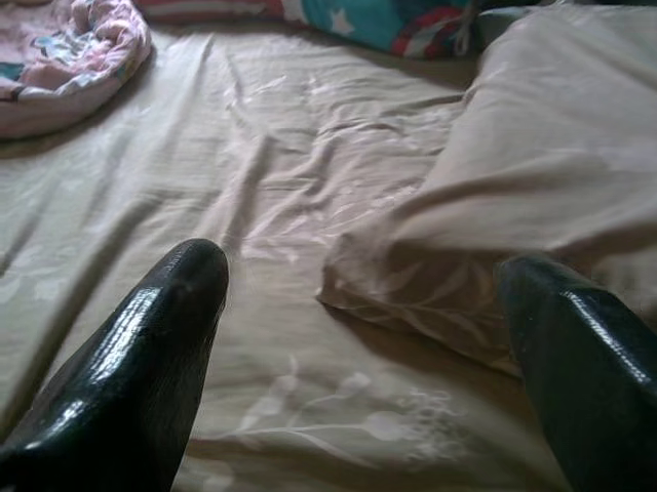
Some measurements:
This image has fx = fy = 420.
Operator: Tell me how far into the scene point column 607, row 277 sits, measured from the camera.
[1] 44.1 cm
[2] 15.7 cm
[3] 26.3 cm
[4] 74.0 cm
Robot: [3] 26.3 cm
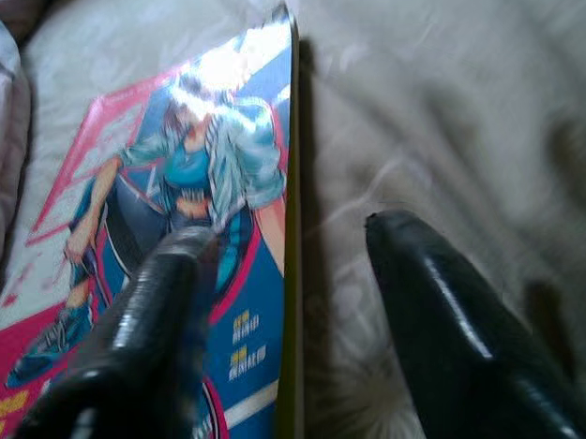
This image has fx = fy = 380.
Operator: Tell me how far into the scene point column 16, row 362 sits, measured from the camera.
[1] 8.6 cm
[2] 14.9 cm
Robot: [2] 14.9 cm
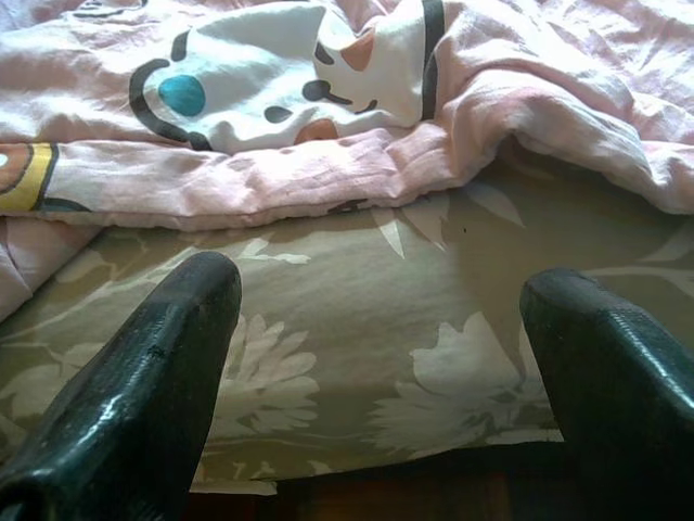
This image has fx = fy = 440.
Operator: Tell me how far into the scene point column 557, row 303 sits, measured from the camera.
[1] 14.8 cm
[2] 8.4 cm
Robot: [2] 8.4 cm
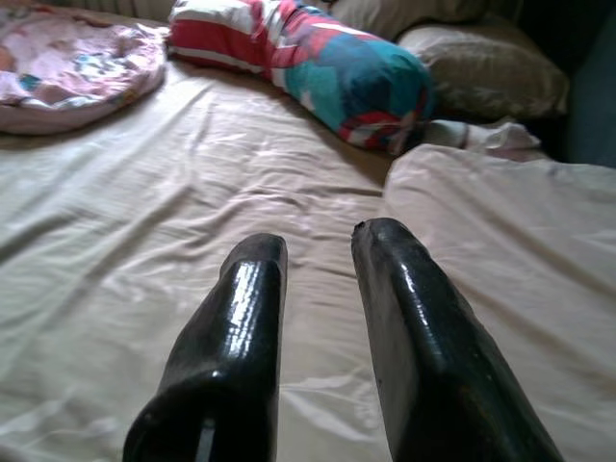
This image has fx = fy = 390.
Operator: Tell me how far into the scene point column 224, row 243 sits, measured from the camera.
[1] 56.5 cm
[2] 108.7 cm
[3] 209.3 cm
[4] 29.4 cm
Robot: [1] 56.5 cm
